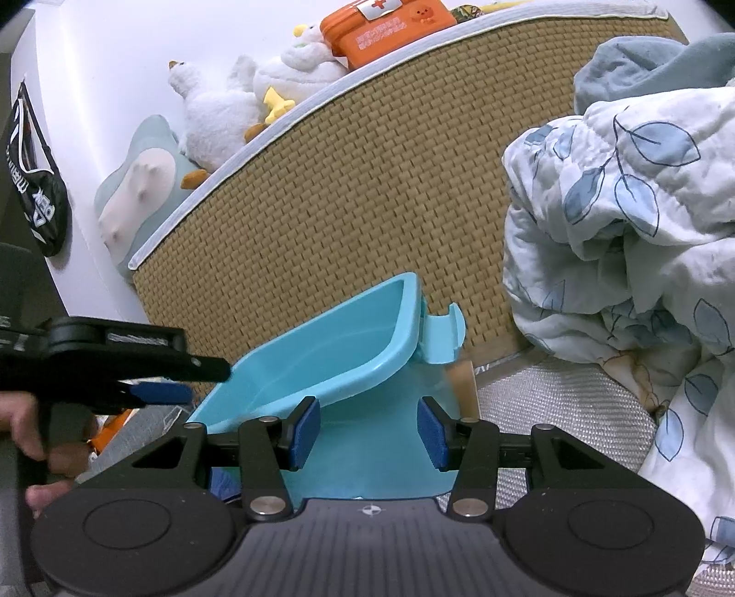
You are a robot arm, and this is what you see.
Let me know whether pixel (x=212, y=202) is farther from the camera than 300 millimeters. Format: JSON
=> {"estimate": true}
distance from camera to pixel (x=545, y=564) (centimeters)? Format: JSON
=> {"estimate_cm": 3.8}
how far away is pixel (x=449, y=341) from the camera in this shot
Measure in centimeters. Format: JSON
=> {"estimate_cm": 26.8}
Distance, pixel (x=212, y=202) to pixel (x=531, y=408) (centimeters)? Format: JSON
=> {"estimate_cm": 52.5}
